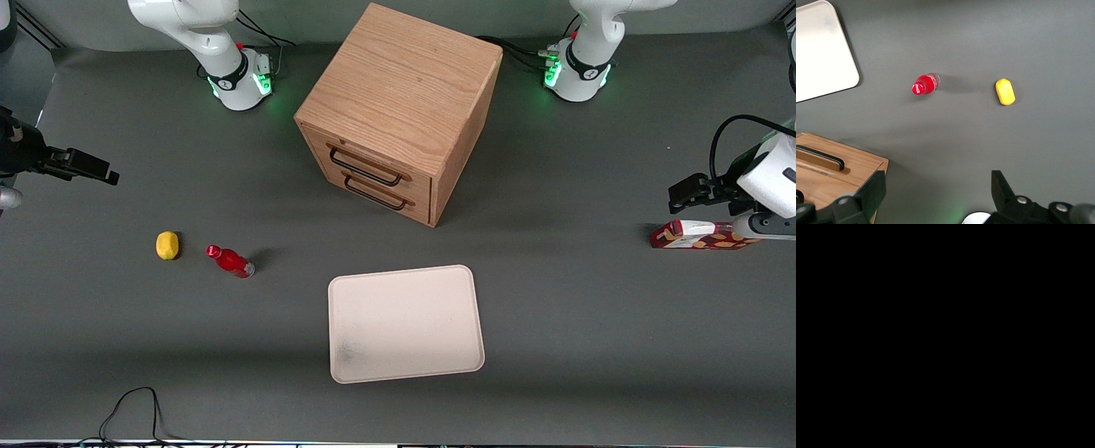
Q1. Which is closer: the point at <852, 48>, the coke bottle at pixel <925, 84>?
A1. The coke bottle at pixel <925, 84>.

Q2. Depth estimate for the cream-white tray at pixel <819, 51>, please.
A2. 58.2cm.

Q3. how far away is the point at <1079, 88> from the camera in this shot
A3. 54.3cm.

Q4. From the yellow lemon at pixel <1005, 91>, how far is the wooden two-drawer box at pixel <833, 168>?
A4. 55.7cm.

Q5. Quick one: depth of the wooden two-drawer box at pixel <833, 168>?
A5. 53.2cm.

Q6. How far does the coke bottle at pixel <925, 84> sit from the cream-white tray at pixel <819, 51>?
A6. 42.4cm.

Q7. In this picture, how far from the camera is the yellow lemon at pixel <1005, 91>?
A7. 51.9cm.

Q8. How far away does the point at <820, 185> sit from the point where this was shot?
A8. 46.8cm.

